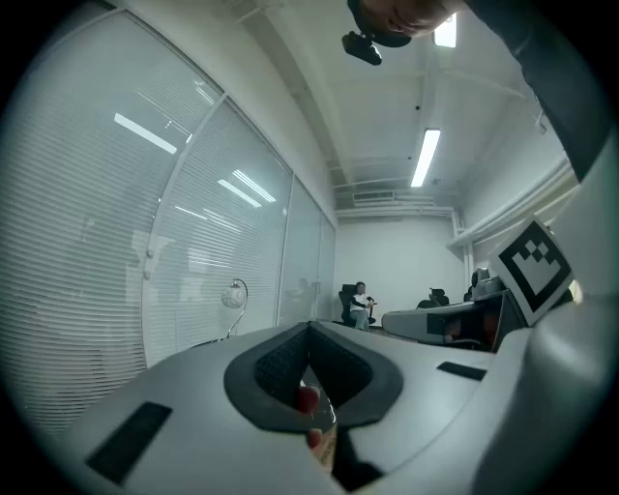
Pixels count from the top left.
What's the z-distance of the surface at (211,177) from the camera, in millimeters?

Approximately 764 mm.

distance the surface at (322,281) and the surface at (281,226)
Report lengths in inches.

They're about 60.5 in apart.

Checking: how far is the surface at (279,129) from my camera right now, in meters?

The surface at (279,129) sits about 1.334 m away.

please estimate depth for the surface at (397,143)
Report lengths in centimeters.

199.8 cm, roughly.

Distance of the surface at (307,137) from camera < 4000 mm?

yes

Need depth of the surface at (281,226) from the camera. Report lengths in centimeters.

Around 148.3 cm.

